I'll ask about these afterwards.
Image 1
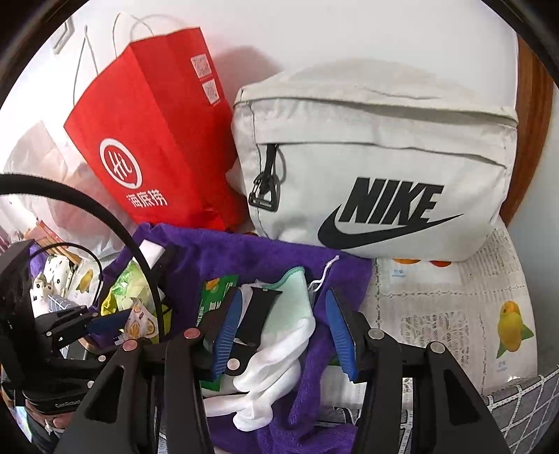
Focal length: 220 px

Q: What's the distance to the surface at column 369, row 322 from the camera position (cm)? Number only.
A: 18.1
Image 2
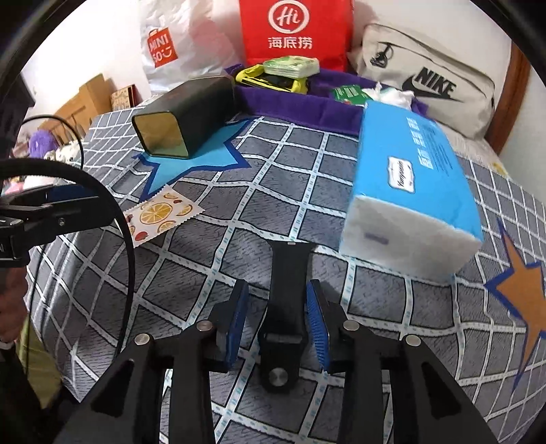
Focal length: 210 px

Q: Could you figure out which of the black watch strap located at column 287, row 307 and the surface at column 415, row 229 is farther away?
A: black watch strap located at column 287, row 307
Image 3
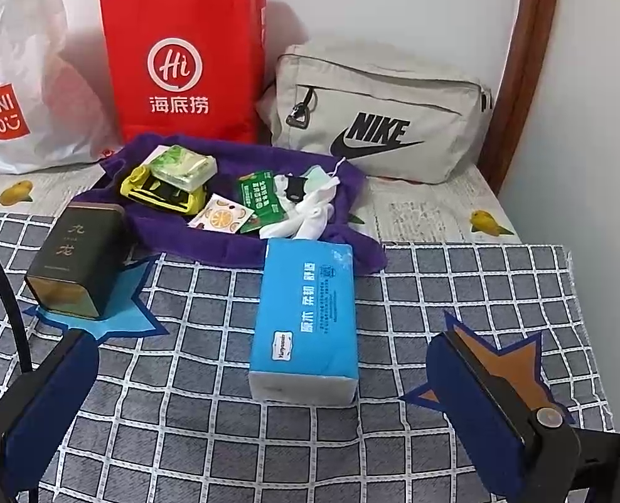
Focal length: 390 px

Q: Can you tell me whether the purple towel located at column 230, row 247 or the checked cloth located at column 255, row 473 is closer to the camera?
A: checked cloth
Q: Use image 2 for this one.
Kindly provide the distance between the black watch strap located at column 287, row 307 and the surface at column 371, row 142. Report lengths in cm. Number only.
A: 11.4
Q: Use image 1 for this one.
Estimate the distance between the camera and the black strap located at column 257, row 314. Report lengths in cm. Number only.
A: 18.5
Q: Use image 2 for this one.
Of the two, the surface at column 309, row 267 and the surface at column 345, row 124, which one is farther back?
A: surface at column 345, row 124
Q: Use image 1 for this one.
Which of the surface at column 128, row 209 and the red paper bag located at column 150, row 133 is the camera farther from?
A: surface at column 128, row 209
